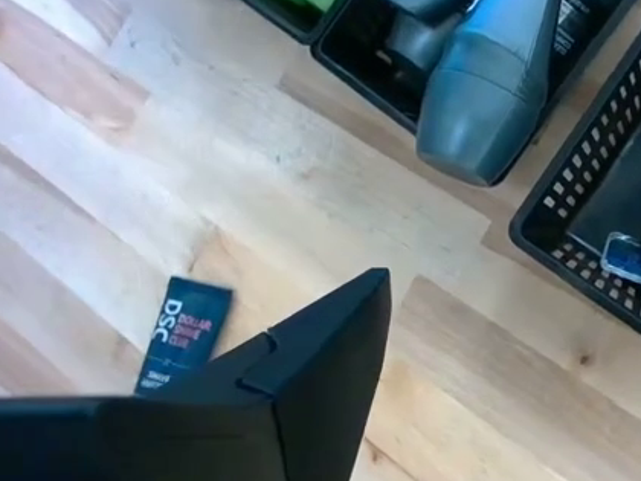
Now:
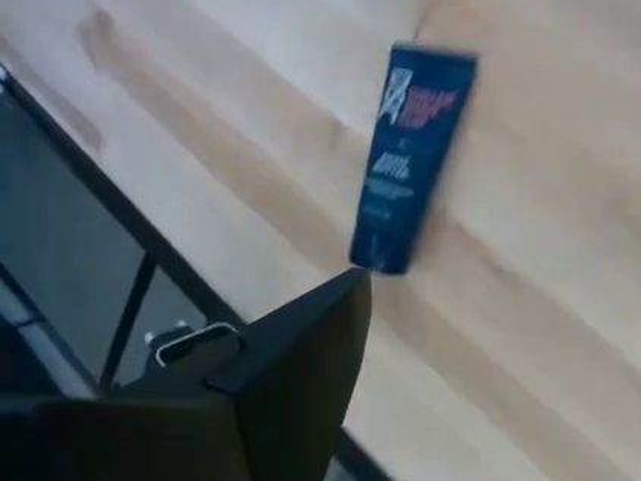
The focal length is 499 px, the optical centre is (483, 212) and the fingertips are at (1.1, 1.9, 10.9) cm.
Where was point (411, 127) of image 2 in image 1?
[178, 345]
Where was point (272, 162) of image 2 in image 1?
[61, 374]
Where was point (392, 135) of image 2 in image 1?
[163, 350]
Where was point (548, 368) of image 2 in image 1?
out of view
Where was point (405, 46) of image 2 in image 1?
[180, 276]
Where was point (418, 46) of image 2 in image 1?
[191, 278]
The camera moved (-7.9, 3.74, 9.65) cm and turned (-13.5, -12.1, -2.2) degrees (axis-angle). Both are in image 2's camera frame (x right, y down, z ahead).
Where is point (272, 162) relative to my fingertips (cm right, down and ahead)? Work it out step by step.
Same point in image 1: (61, 374)
Lens distortion: small
Corrected for the turn = (61, 374) rotated by (13.5, 12.1, 2.2) degrees = (226, 227)
Disparity in y = 227 − 162 = 65 px
Pixels from centre = 227 − 212 = 15 px
Depth = (focal length × move down − pixels from centre × move ahead) / disparity = (499 × 3.74 − 15 × 9.65) / 65 = (1866.26 − 144.75) / 65 = 1721.51 / 65 = 26.5 cm
Right of the camera = (x − centre x) × depth / focal length = (272 − 483) × 26.5 / 499 = -11.2 cm
Down from the camera = (y − centre y) × depth / focal length = (162 − 212) × 26.5 / 499 = -2.7 cm
Offset = (right, down, depth) − fingertips = (-11.2, -2.7, 26.5) − (1.1, 1.9, 10.9) = (-12.3, -4.6, 15.6) cm
Is that point where the fingertips would close? no
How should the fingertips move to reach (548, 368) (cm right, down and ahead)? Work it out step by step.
Same point in image 1: out of view, so can't triangulate
Depth ≈ 22.0 cm
Right of the camera = (x − centre x) × depth / focal length = (548 − 483) × 22.0 / 499 = 2.9 cm
Down from the camera = (y − centre y) × depth / focal length = (368 − 212) × 22.0 / 499 = 6.9 cm
Offset = (right, down, depth) − fingertips = (2.9, 6.9, 22.0) − (1.1, 1.9, 10.9) = (1.8, 5.0, 11.1) cm
Is that point where the fingertips would close? no
